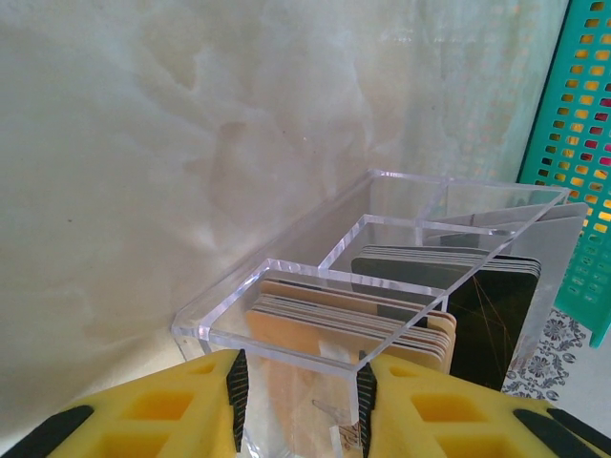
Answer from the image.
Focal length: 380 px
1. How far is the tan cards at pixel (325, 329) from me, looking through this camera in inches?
3.8 inches
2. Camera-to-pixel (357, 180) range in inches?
5.7 inches
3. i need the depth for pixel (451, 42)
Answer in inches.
6.5 inches
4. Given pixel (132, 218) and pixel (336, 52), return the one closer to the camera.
Pixel (132, 218)
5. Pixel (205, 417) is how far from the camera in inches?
2.4 inches
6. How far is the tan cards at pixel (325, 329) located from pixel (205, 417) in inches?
1.7 inches
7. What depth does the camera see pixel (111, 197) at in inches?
3.0 inches
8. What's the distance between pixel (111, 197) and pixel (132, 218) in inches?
0.3 inches
